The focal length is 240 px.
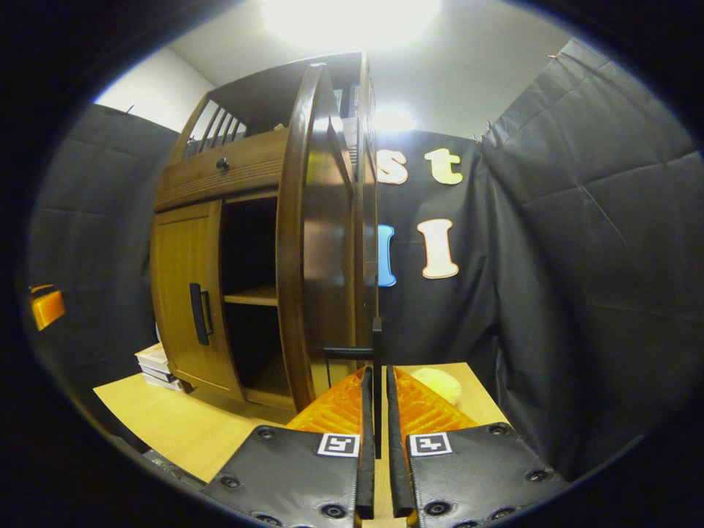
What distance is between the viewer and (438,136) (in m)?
1.15

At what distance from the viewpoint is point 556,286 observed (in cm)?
55.3

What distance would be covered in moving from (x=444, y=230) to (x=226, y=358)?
3.412ft

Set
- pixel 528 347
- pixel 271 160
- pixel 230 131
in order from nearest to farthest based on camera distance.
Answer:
pixel 271 160 < pixel 528 347 < pixel 230 131

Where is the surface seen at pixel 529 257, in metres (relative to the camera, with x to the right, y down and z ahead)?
(0.672, -0.035, 0.716)

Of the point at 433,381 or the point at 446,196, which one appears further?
the point at 446,196

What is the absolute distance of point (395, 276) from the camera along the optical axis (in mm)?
1056

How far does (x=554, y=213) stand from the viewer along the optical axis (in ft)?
1.76

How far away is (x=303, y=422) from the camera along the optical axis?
0.07m

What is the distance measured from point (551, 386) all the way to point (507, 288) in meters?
0.49

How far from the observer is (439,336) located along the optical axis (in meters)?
1.03

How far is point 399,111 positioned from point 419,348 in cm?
204.2

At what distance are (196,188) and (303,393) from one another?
536 millimetres

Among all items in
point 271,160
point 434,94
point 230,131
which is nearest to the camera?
point 271,160

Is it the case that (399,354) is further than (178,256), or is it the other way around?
(399,354)

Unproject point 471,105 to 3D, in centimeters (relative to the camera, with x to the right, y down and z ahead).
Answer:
(95.2, -154.2, 135.9)

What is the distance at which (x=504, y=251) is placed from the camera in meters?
0.84

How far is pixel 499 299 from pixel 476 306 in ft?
0.57

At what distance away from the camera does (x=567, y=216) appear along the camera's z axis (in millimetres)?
472

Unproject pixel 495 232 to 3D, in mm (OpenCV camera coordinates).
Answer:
(655, -172, 933)

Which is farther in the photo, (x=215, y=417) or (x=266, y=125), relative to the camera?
(x=266, y=125)

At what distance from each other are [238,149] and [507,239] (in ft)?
3.32

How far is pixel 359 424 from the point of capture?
0.07m
